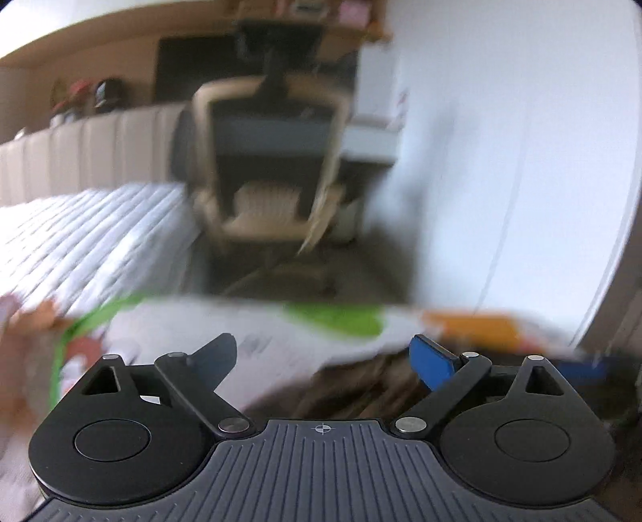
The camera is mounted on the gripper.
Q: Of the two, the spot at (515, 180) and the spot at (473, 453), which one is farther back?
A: The spot at (515, 180).
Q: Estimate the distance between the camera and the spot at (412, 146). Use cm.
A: Approximately 127.6 cm.
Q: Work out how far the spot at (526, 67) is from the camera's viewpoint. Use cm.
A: Approximately 57.3 cm.
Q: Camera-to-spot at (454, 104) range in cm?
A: Approximately 94.4 cm.
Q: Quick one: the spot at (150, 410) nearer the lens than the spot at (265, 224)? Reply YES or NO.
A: YES.
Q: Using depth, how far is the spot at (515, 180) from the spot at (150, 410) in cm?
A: Approximately 96.2 cm.
